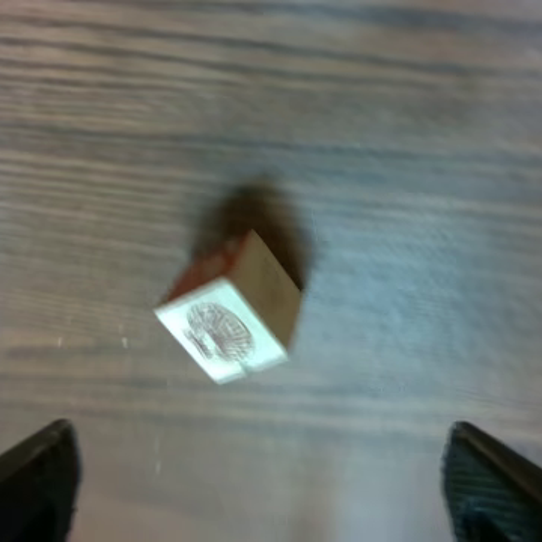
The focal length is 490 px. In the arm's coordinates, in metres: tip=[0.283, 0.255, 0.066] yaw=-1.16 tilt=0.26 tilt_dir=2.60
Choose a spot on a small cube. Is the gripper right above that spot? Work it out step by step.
Small cube: pixel (228, 309)
Where the gripper would land: (309, 255)
Error right in the picture: about -0.018 m
Error up in the picture: about -0.002 m
Picture right, in the arm's axes = (cos(yaw), sin(yaw)) = (cos(-1.16), sin(-1.16)) = (0.399, -0.917)
Picture up, in the arm's axes = (-sin(yaw), cos(yaw)) = (0.917, 0.399)
Move = error right * picture right + error up * picture up = -0.018 * (0.399, -0.917) + (-0.002) * (0.917, 0.399) = (-0.009, 0.016) m
Target = tip + move = (0.283, 0.255) + (-0.009, 0.016) = (0.274, 0.271) m
Length of the move = sqrt((-0.009)^2 + 0.016^2) = 0.018 m
Lined up (within 0.02 m)? 0.018 < 0.02, so yes
